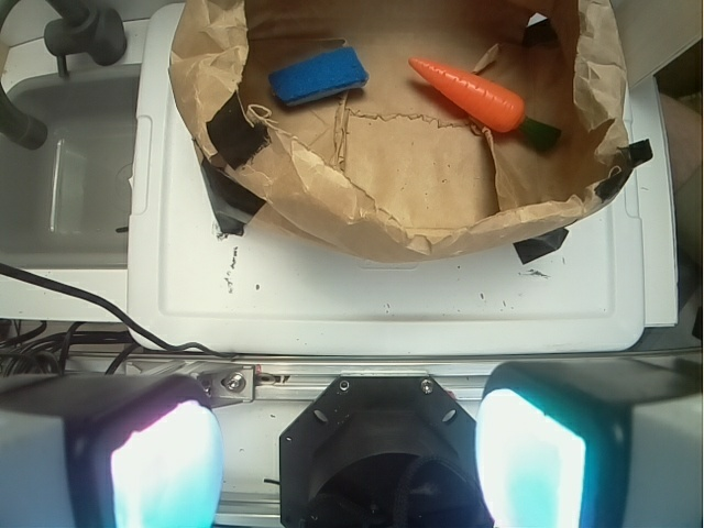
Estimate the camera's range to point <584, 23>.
About 0.183 metres from the camera.
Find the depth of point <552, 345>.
0.273 metres.
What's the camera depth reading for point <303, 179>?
I'd say 0.166 metres.
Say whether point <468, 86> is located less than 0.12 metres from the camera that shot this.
no
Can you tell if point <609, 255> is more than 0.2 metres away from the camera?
yes
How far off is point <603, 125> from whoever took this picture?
0.185 metres from the camera.
